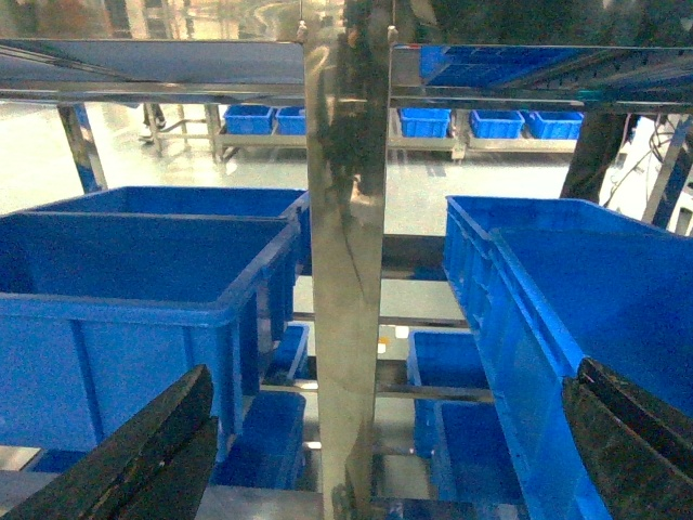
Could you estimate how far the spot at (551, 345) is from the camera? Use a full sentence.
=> From where the picture was taken, the spot at (551, 345) is about 359 mm away.
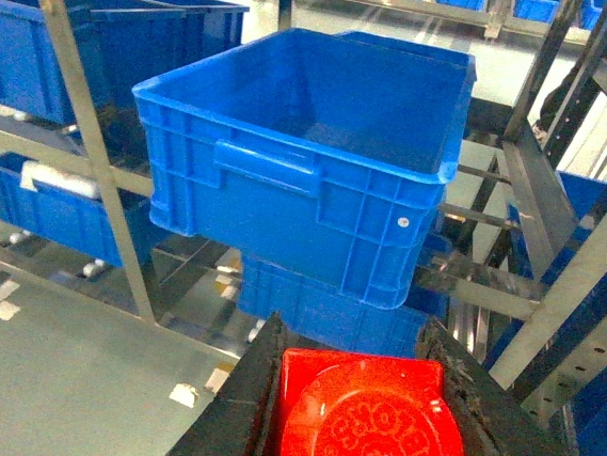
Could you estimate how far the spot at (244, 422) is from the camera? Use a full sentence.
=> From where the picture was taken, the spot at (244, 422) is about 65 mm away.
